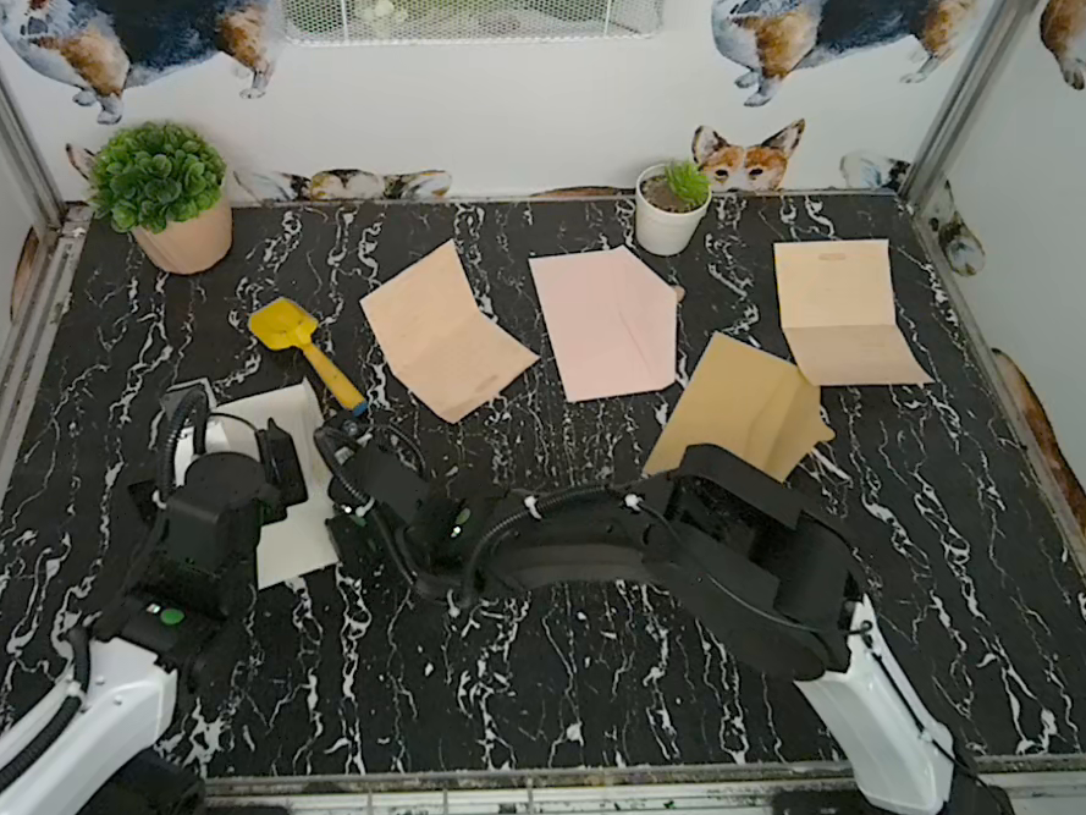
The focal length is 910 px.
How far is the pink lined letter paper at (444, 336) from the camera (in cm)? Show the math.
True size ≈ 18.1 cm
Edge pixels: (397, 273), (491, 398)
Size in the image = sqrt((491 - 397)^2 + (398 - 273)^2) = 156 px
Distance from the camera = focal length * true size / size in the image = 910 * 18.1 / 156 = 105.6 cm
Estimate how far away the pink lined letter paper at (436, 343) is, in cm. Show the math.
True size ≈ 13.0 cm
Edge pixels: (394, 374), (477, 312)
Size in the image = sqrt((477 - 394)^2 + (374 - 312)^2) = 104 px
Distance from the camera = focal length * true size / size in the image = 910 * 13.0 / 104 = 113.8 cm
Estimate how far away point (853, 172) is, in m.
1.269
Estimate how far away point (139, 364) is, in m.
1.082
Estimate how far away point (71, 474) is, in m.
0.987
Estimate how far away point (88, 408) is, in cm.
104.2
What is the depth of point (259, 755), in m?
0.809
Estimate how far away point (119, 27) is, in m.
1.068
